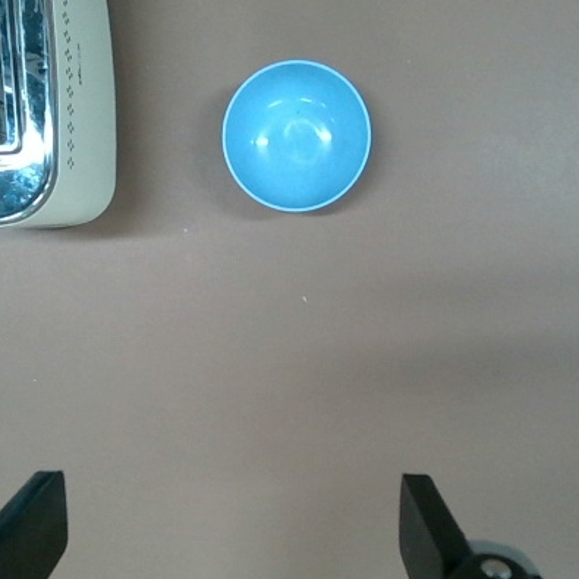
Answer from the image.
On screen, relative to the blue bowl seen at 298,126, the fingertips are lower.
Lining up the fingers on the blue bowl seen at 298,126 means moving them 0.038 m right and 0.189 m up.
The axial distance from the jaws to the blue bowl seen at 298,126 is 0.402 m.
